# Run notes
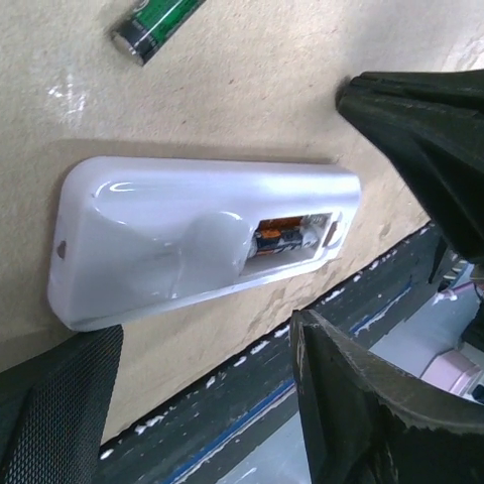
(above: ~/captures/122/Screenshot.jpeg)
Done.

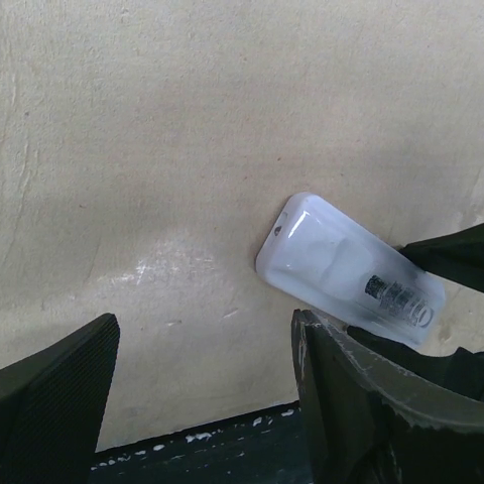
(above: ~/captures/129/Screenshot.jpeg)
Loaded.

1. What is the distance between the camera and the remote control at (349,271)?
about 22 cm
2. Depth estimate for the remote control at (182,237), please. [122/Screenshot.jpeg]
about 12 cm
